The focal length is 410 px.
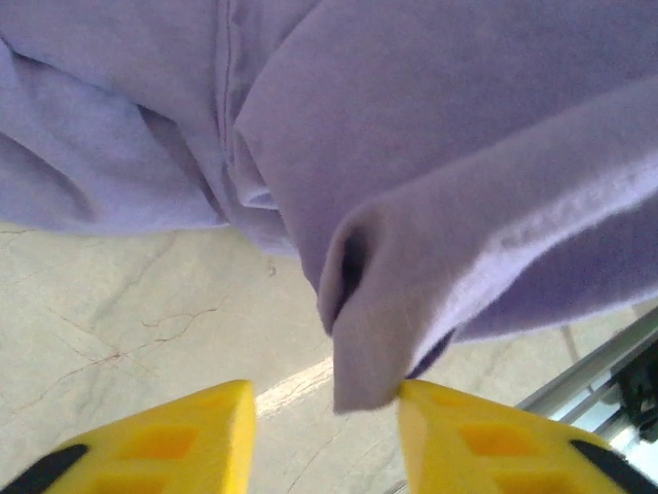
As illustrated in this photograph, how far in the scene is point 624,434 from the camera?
349mm

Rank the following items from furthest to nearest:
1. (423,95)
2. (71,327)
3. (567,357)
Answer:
(567,357)
(71,327)
(423,95)

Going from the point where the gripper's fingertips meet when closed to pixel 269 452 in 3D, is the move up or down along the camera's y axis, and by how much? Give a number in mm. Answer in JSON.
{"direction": "down", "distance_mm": 79}

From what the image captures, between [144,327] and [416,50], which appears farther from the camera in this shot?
[144,327]

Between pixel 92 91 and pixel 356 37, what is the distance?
0.358 feet

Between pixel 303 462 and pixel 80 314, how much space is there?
0.146 meters

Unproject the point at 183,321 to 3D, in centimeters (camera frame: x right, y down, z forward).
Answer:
(-7.2, 3.8, 20.8)

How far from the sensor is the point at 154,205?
0.570 ft

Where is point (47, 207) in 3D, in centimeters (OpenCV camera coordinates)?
(-11.5, -1.7, 16.8)

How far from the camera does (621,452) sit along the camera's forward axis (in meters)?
0.346

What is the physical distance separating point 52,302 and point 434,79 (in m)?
0.188

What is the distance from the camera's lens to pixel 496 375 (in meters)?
0.291

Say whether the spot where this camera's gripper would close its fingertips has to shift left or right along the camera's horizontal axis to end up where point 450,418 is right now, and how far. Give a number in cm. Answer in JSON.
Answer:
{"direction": "right", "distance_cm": 2.2}

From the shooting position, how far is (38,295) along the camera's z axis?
0.184m

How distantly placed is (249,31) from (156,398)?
175 millimetres

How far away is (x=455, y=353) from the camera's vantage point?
0.911ft

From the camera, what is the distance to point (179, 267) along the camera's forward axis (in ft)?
0.682

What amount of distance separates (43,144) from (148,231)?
52 millimetres

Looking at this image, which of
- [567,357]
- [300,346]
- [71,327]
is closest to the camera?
[71,327]

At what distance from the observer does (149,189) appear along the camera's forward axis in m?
0.172

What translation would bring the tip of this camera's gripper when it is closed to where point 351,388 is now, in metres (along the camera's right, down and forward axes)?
(0.006, -0.002, 0.003)

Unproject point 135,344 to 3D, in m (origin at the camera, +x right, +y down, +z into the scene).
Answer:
(-0.093, 0.048, 0.199)

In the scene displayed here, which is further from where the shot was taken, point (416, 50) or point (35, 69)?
point (35, 69)

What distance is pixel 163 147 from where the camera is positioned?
181mm

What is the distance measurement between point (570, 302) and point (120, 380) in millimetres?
195

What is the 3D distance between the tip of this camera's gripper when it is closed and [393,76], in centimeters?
8.9

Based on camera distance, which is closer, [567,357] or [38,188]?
[38,188]
